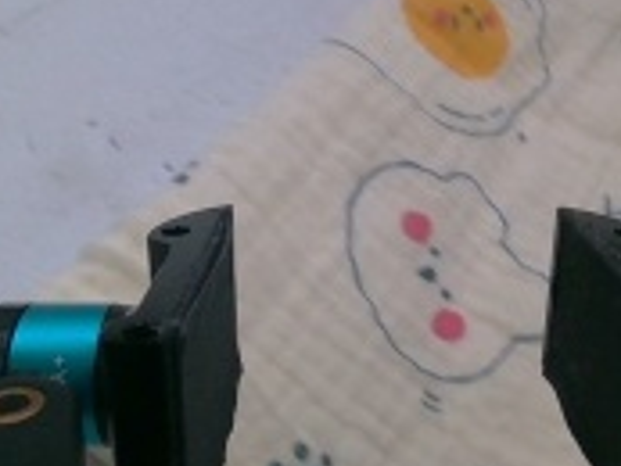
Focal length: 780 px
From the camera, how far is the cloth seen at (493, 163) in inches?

Around 8.3 in

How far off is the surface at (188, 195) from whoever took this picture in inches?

Around 6.7 in

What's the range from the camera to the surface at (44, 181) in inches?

Around 7.7 in

